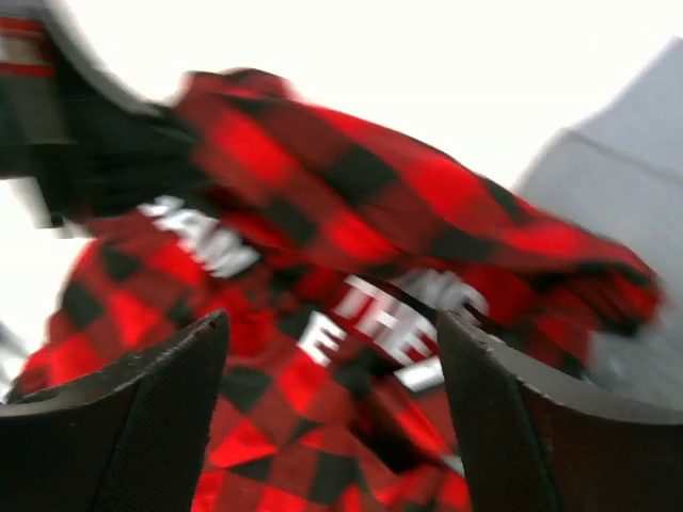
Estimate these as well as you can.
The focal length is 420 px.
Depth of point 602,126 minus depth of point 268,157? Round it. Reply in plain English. From the camera, point 602,126 is more distant than point 268,157 by 14 centimetres.
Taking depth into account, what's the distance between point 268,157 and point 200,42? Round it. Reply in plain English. The distance from point 268,157 to point 200,42 is 29 centimetres.
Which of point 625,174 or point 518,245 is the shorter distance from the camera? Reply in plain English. Out of point 625,174 and point 518,245, closest to the camera is point 518,245.
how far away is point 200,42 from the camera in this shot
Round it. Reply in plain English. The distance between the camera and point 200,42 comes out to 43 centimetres.
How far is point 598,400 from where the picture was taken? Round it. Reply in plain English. The z-distance from the camera to point 598,400 is 7 centimetres.
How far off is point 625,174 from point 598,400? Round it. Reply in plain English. Measured in 3D, the distance from point 598,400 to point 625,174 is 35 centimetres.
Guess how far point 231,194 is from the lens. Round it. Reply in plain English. The z-distance from the camera to point 231,194 is 24 centimetres.
